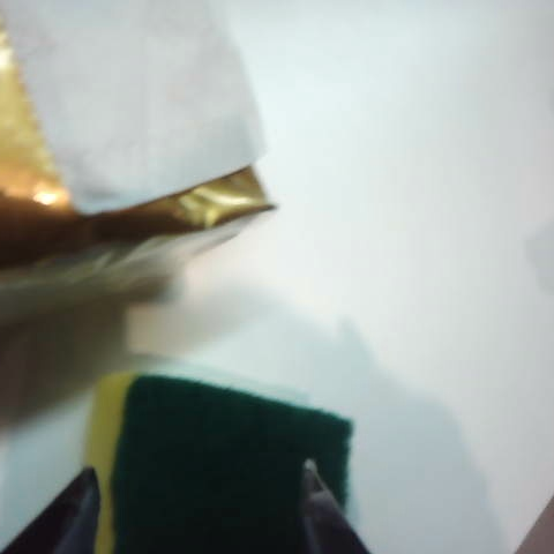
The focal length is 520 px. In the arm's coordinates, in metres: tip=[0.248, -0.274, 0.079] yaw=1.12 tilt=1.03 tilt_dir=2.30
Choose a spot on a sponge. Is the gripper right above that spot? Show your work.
Sponge: at (197, 462)
Going straight down, the gripper lands at: (138, 489)
Offset right in the picture ≈ 0.014 m
Offset up in the picture ≈ 0.007 m
Picture right, in the arm's axes = (cos(yaw), sin(yaw)) = (cos(1.12), sin(1.12)) = (0.436, 0.900)
Picture up, in the arm's axes = (-sin(yaw), cos(yaw)) = (-0.900, 0.436)
Move = offset right · picture right + offset up · picture up = 0.014 · (0.436, 0.900) + 0.007 · (-0.900, 0.436) = (0.000, 0.016) m
New position = tip + move = (0.248, -0.274) + (0.000, 0.016) = (0.248, -0.258) m
Distance to move = √(0.000² + 0.016²) = 0.016 m
Lined up (within 0.02 m)? 0.016 < 0.02, so yes
